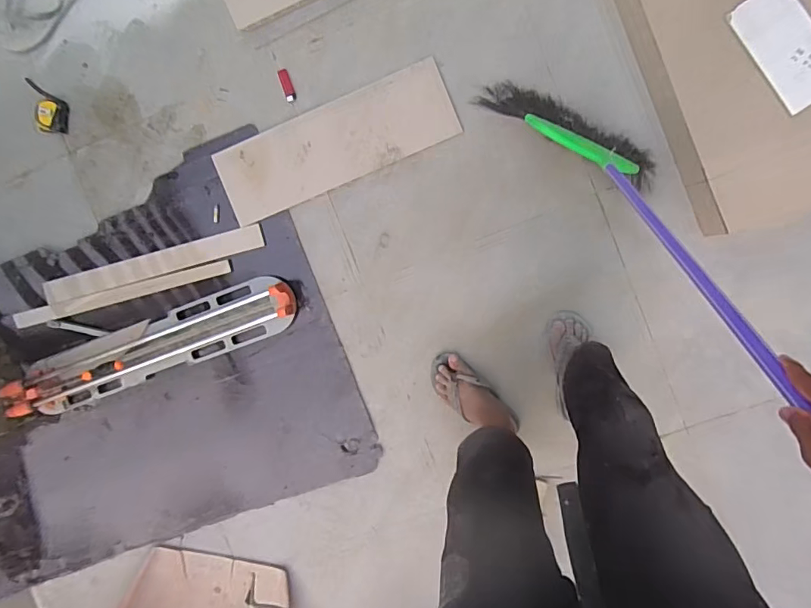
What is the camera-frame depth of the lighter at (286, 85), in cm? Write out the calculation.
Opposite edges: (281, 68), (293, 102)
True size across the line of sight ≈ 8.6 cm
Size in the image = sqrt((293 - 281)^2 + (102 - 68)^2) = 36 px
Focal length ≈ 470 px
Depth = focal length * true size / size in the image = 470 * 8.6 / 36 = 112.3 cm
